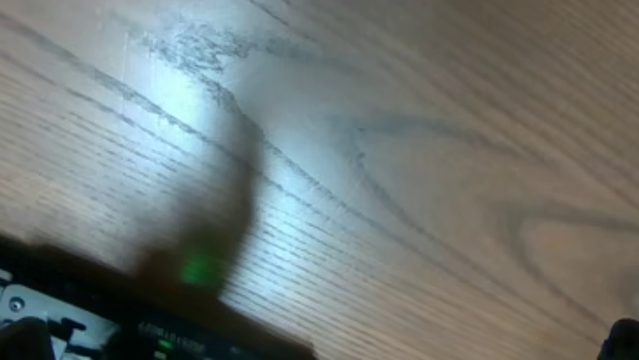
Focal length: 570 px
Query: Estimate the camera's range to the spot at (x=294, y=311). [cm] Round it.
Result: 38 cm
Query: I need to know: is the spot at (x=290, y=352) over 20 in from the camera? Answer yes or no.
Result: no
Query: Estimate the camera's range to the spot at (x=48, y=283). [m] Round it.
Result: 0.35 m
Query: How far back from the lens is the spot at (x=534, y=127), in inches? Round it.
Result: 12 in
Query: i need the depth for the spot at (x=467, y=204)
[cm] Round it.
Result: 34 cm
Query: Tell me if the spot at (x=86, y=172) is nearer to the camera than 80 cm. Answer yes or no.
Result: yes
